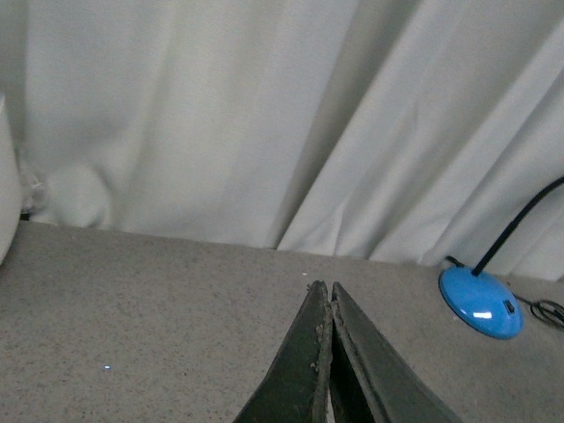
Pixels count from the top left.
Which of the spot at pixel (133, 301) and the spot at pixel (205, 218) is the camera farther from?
spot at pixel (205, 218)
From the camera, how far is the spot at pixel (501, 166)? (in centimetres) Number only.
54.7
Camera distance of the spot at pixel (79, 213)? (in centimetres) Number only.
50.4
